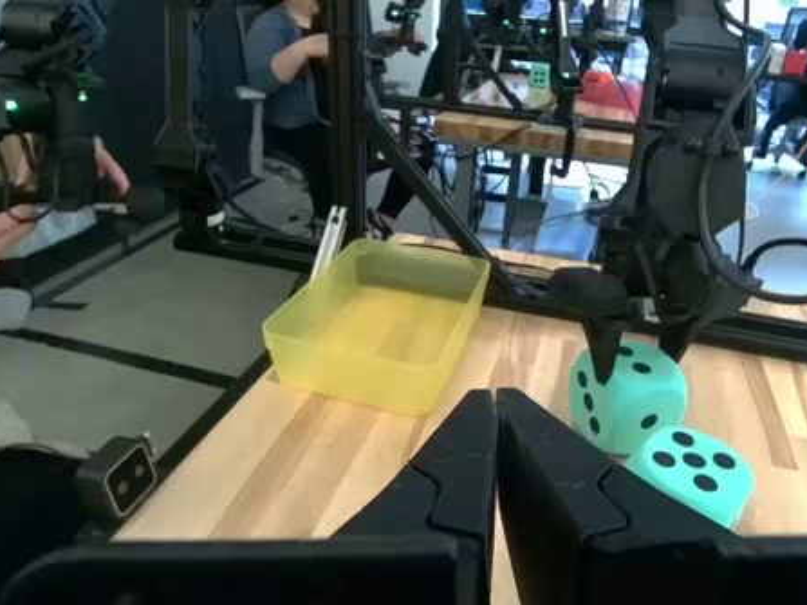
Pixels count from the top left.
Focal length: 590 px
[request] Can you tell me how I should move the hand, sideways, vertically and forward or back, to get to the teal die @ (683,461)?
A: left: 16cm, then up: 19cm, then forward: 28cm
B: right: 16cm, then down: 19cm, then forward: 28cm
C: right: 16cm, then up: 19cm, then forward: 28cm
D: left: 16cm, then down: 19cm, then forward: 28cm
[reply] B
